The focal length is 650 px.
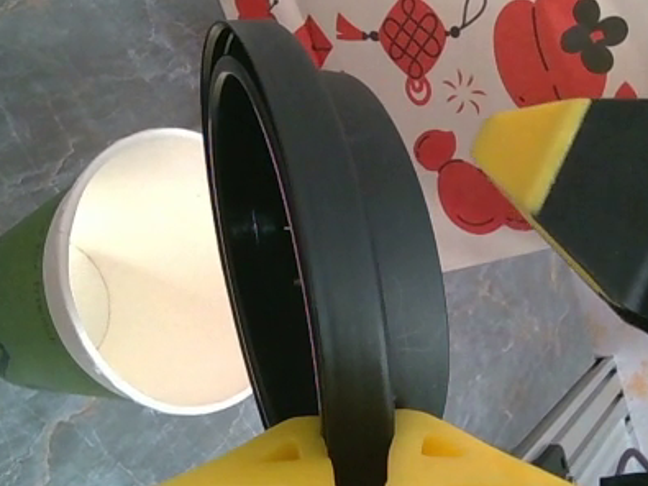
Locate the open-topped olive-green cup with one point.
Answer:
(13, 309)

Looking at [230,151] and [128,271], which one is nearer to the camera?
[230,151]

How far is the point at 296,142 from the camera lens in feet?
0.254

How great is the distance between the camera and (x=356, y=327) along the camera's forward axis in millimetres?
74

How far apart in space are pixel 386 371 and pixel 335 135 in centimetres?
2.9

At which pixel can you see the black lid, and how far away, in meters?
(355, 260), 0.074 meters

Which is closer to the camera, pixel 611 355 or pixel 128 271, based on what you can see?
pixel 128 271

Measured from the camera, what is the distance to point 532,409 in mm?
588

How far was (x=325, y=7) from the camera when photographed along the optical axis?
13.46 inches

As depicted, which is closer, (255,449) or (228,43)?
(255,449)

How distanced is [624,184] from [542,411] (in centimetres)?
48.5

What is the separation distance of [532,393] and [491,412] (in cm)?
8.4

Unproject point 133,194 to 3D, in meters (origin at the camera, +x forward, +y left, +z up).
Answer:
(0.230, 0.067, 0.017)

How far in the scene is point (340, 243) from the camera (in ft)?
0.243

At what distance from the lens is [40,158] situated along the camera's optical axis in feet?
0.936

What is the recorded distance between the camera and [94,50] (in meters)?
0.316

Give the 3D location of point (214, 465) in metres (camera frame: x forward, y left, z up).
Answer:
(0.077, 0.013, -0.026)

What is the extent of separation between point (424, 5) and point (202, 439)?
0.235 meters

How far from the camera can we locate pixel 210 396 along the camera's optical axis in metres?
0.200
